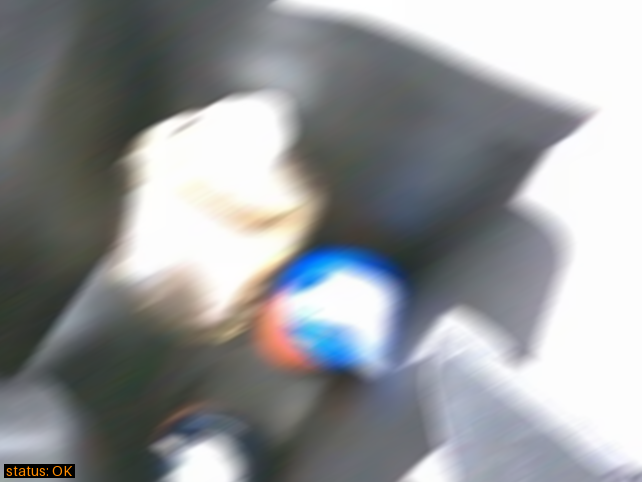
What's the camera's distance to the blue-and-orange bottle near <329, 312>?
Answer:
39.1cm
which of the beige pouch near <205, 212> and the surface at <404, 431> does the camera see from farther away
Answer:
the beige pouch near <205, 212>
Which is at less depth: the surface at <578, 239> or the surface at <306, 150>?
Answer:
the surface at <306, 150>
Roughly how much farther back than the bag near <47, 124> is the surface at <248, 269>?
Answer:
5.2cm
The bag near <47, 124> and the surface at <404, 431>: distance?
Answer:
19.1cm
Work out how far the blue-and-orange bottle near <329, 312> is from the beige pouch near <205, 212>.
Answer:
7.4cm
